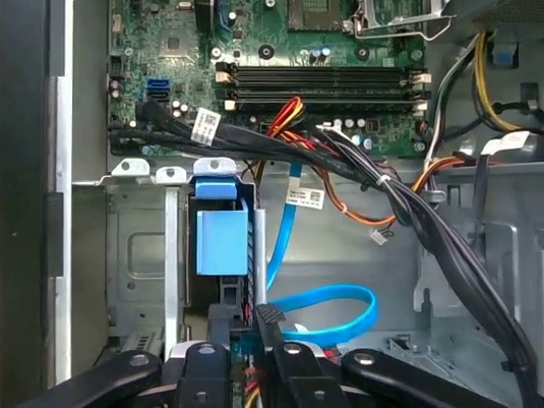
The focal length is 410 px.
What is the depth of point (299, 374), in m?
0.101
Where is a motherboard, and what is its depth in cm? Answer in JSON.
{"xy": [233, 11], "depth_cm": 31.0}
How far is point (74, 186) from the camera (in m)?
0.161
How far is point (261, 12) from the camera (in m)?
0.311
